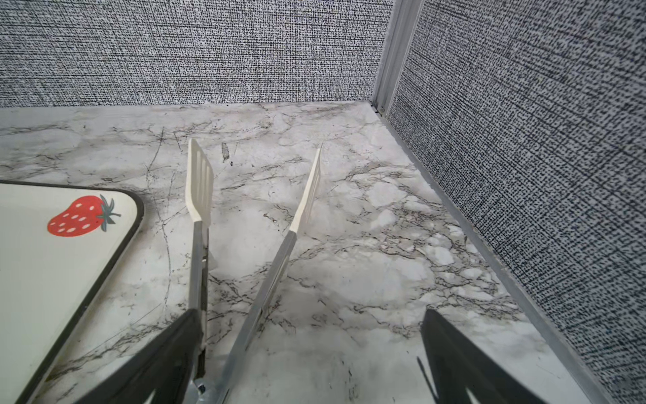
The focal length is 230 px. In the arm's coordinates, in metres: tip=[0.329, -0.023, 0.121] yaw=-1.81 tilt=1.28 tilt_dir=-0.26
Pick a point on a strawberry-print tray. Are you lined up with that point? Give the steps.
Strawberry-print tray: at (68, 229)
Where the gripper would land if lowered vertically: (311, 384)
Error right in the image ≈ -0.256 m
Error up in the image ≈ 0.114 m
Image right, in the arm's axes = (cos(yaw), sin(yaw)) = (cos(-1.81), sin(-1.81)) = (-0.237, -0.972)
Image up, in the arm's axes = (-sin(yaw), cos(yaw)) = (0.972, -0.237)
Move = error right × image right + error up × image up = -0.256 × (-0.237, -0.972) + 0.114 × (0.972, -0.237) = (0.171, 0.222) m
Goal = tip + move = (0.329, -0.023) + (0.171, 0.222) = (0.500, 0.199) m
Distance to move = √(0.171² + 0.222²) = 0.280 m
Lined up (within 0.02 m)? 0.280 ≥ 0.02, so no
